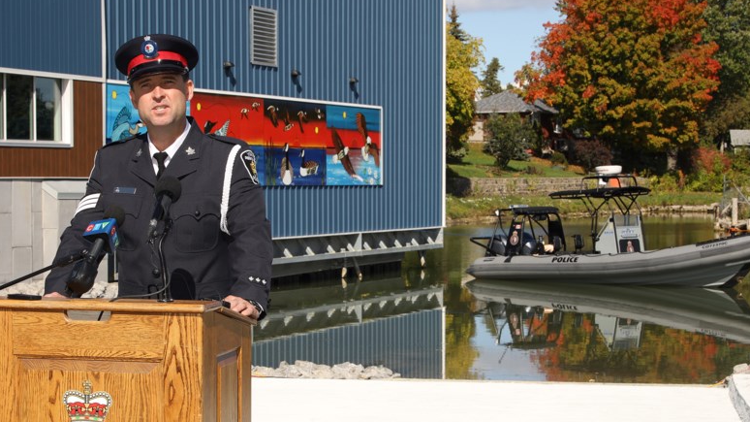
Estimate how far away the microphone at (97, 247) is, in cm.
334.8
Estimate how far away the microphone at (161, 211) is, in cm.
357.8
